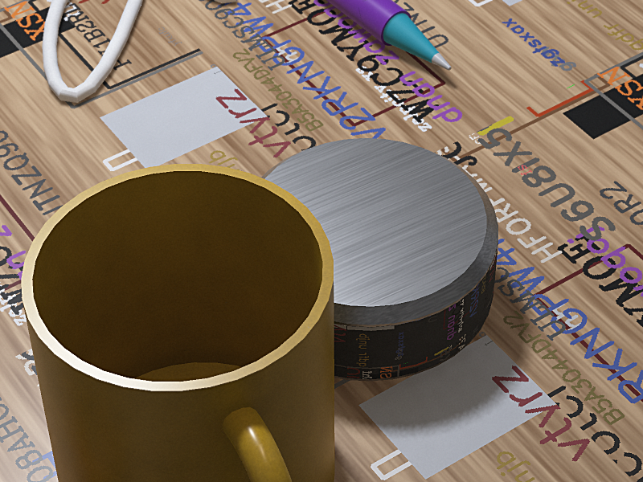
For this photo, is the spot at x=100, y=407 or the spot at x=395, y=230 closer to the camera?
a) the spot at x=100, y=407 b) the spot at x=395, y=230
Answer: a) the spot at x=100, y=407
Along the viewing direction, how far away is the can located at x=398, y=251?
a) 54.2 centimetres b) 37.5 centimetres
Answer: a) 54.2 centimetres
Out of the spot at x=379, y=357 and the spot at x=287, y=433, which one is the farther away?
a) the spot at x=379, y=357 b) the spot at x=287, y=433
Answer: a) the spot at x=379, y=357
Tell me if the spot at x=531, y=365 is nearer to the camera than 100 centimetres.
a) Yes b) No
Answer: a) Yes
